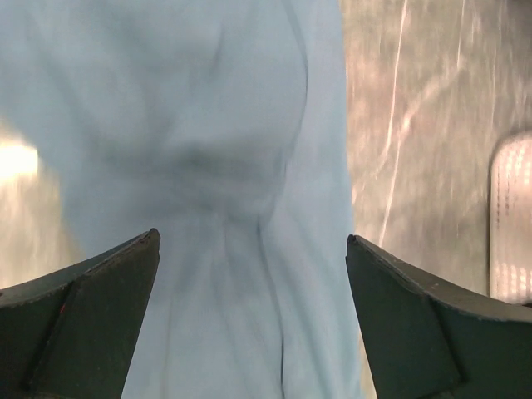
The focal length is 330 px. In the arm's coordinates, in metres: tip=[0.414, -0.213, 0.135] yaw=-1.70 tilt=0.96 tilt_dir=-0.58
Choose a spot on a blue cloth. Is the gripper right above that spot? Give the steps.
Blue cloth: pixel (184, 118)
Spot straight below the gripper: (174, 217)
Error right in the picture ≈ 0.007 m
Error up in the picture ≈ 0.077 m
Picture right, in the arm's axes = (cos(yaw), sin(yaw)) = (cos(-1.70), sin(-1.70)) = (-0.129, -0.992)
Picture up, in the arm's axes = (-sin(yaw), cos(yaw)) = (0.992, -0.129)
Move = error right × picture right + error up × picture up = 0.007 × (-0.129, -0.992) + 0.077 × (0.992, -0.129) = (0.075, -0.017) m
Goal = tip + move = (0.414, -0.213) + (0.075, -0.017) = (0.489, -0.230) m
Distance to move = √(0.075² + (-0.017)²) = 0.077 m
Lined up (within 0.02 m)? 0.077 ≥ 0.02, so no
